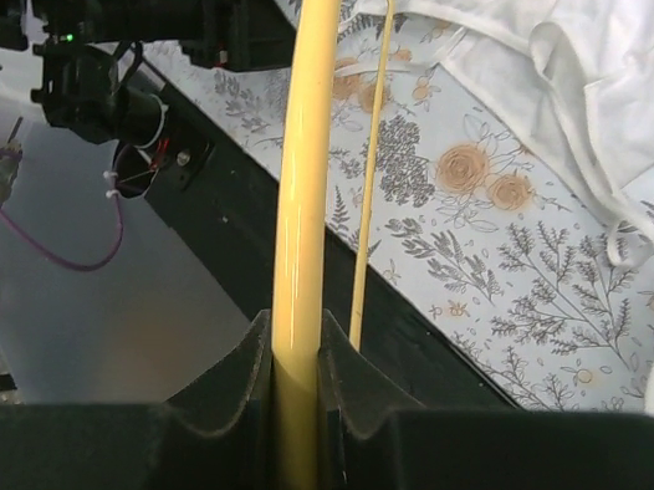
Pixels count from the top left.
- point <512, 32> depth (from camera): 372 millimeters
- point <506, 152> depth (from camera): 377 millimeters
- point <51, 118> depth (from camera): 470 millimeters
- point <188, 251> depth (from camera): 542 millimeters
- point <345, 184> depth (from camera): 446 millimeters
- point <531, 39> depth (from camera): 340 millimeters
